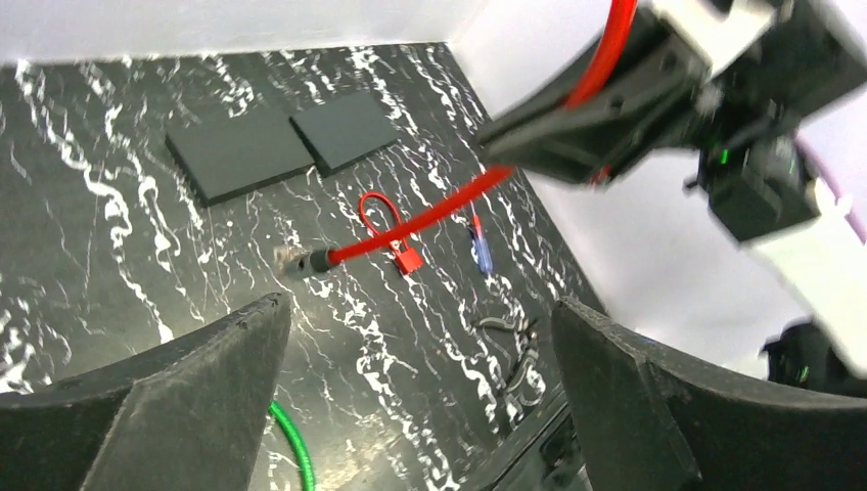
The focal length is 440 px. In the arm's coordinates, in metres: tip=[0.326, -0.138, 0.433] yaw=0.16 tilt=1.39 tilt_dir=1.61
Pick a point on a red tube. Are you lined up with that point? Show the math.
Red tube: at (619, 33)
Where the gripper would land if lowered vertically: (200, 417)
Gap right in the picture: about 0.095 m
Gap up in the picture: about 0.158 m
Picture right, in the arm's axes = (cos(yaw), sin(yaw)) = (cos(0.16), sin(0.16)) = (0.987, 0.159)
Picture up, in the arm's axes = (-sin(yaw), cos(yaw)) = (-0.159, 0.987)
Move = gap right * picture right + gap up * picture up = 0.095 * (0.987, 0.159) + 0.158 * (-0.159, 0.987) = (0.069, 0.171) m
New position = tip + move = (0.326, -0.138) + (0.069, 0.171) = (0.395, 0.033) m
Distance to move = sqrt(0.069^2 + 0.171^2) = 0.184 m
Lined up (within 0.02 m)? 0.184 >= 0.02, so no
